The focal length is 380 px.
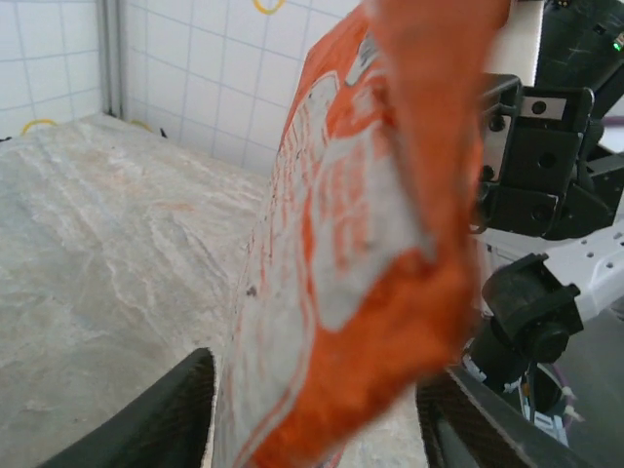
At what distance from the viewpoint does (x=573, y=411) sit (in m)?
0.443

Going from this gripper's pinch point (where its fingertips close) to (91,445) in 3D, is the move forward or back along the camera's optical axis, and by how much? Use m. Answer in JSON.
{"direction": "back", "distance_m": 0.040}

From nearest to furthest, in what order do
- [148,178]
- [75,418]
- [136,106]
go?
[75,418], [148,178], [136,106]

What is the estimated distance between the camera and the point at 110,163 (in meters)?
0.615

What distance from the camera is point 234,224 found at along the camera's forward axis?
1.862 feet

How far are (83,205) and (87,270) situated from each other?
0.132m

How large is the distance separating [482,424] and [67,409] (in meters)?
0.355

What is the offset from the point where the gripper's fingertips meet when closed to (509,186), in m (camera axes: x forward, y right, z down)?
(0.081, 0.091, -0.056)

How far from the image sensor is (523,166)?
173mm

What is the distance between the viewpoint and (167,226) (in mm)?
526

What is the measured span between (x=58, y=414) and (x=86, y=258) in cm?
19.0

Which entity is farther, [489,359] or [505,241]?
[505,241]

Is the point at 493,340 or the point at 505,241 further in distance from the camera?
the point at 505,241

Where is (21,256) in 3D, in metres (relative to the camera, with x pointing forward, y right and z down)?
(0.421, -0.322, 0.023)

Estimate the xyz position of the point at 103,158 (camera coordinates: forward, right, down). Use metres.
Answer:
(0.620, -0.339, -0.127)

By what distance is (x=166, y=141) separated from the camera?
721 mm

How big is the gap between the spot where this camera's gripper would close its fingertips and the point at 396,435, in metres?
0.323

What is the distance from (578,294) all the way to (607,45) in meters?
0.227

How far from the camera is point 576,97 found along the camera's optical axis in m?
0.164

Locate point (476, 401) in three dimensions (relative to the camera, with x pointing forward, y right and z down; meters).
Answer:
(0.066, 0.029, 0.029)

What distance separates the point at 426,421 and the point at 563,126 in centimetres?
14.8

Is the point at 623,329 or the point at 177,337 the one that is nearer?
the point at 177,337

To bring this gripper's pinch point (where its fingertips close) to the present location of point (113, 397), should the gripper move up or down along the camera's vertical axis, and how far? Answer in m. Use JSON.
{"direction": "down", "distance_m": 0.106}

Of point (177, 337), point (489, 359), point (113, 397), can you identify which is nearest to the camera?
point (113, 397)

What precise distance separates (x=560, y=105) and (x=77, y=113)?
2.688 feet

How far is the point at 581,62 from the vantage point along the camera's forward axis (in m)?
0.217

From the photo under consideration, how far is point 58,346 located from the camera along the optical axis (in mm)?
350
